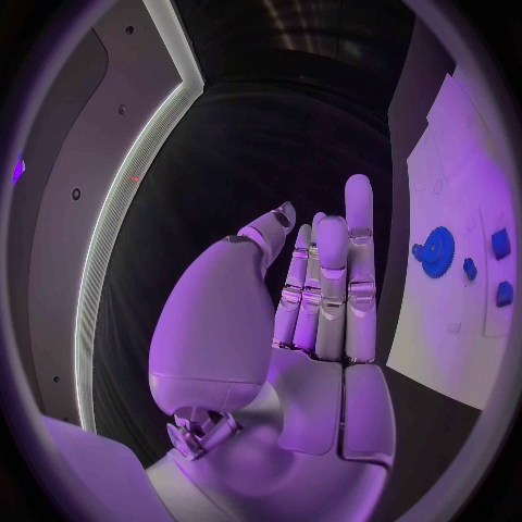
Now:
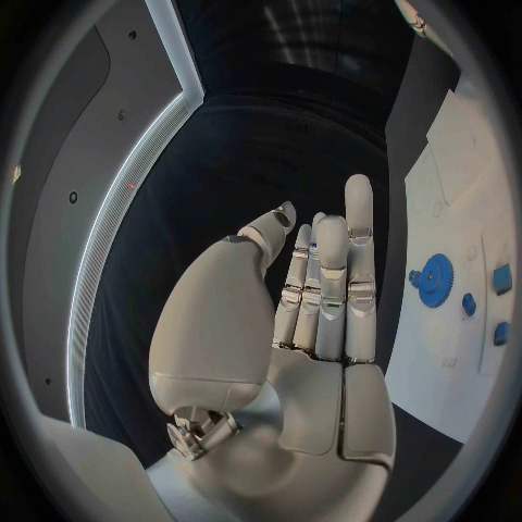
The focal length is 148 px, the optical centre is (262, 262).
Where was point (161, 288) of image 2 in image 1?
[167, 277]
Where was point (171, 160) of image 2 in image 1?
[173, 151]
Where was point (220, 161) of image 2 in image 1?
[223, 149]
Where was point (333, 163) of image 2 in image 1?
[336, 148]
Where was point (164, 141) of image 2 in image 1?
[165, 133]
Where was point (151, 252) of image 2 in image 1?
[156, 242]
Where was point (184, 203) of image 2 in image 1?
[188, 192]
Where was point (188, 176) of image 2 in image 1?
[191, 165]
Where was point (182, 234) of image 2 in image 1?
[187, 222]
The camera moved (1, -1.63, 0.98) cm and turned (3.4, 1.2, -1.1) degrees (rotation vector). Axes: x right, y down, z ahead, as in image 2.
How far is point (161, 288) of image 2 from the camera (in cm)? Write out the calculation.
Same point in image 1: (167, 277)
Lens distortion: too large to triangulate
Estimated depth ≈ 64.1 cm
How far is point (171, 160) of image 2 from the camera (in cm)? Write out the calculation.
Same point in image 1: (173, 151)
Lens distortion: too large to triangulate
Estimated depth ≈ 86.5 cm
